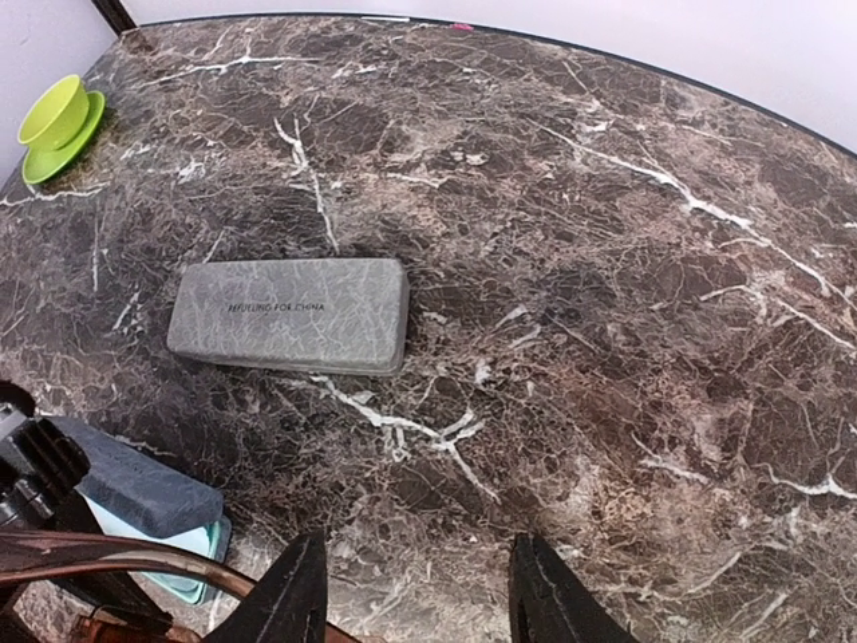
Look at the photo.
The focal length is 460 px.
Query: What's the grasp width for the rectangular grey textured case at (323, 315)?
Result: around 6.9 centimetres
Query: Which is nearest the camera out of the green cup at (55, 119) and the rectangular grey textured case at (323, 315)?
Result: the rectangular grey textured case
